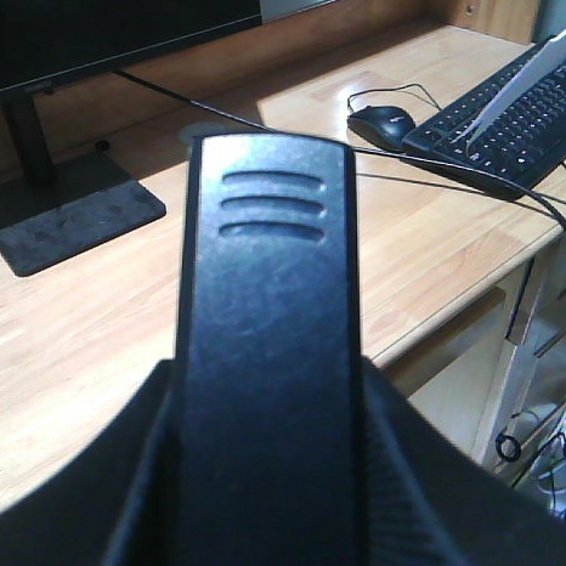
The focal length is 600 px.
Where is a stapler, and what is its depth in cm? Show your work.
Pixel: (267, 312)
Edges: (176, 349), (360, 349)
Size in pixels = 360 − 176 = 184 px
Real size ≈ 3.1 cm
Depth = focal length × real size / size in pixels = 600 × 3.1 / 184 = 10.1 cm
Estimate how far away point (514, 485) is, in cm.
119.9
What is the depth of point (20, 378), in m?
0.505
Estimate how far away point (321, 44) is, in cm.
103.6
